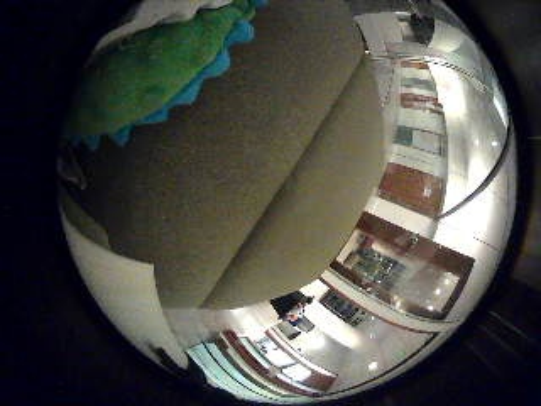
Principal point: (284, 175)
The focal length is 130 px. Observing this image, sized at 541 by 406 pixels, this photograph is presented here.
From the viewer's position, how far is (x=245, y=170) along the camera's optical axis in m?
0.115

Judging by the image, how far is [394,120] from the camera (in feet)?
7.450

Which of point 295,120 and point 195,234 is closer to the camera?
point 195,234

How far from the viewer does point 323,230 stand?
280 mm

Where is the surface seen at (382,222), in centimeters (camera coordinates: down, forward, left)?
(60.5, 122.7, -116.4)

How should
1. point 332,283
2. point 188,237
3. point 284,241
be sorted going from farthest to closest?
point 332,283, point 284,241, point 188,237

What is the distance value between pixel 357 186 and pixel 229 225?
358 millimetres

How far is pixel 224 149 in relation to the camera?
0.315 ft

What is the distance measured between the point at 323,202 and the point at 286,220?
9.0cm

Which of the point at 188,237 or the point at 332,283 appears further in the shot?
the point at 332,283

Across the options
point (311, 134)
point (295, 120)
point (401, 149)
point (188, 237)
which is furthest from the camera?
point (401, 149)

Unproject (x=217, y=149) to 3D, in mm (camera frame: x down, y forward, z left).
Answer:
(-18, 92, 55)

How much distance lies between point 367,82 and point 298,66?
9.72 inches

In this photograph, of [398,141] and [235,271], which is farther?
[398,141]

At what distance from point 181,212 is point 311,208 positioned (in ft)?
0.603

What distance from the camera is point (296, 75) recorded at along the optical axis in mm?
116

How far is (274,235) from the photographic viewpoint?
0.553ft

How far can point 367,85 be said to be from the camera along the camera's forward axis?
0.237 m

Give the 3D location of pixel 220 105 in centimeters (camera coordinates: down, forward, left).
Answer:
(-5.1, 8.3, 5.0)

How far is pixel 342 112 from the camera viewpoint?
188 millimetres

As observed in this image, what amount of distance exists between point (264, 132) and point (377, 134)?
0.439 meters

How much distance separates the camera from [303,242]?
0.233 m

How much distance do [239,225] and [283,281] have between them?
0.813 feet
